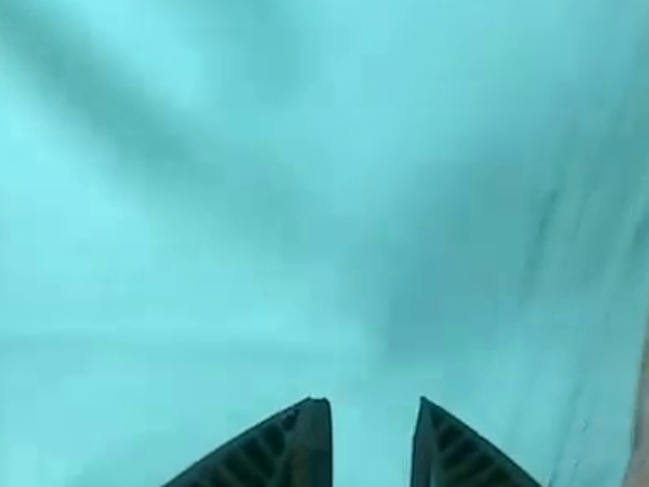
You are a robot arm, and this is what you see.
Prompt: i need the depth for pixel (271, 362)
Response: 0.172m.

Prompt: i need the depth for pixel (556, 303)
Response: 0.167m.

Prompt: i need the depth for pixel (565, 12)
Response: 0.156m.

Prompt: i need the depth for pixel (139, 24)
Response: 0.160m.

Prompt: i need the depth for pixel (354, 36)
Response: 0.158m.

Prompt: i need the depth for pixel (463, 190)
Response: 0.163m.

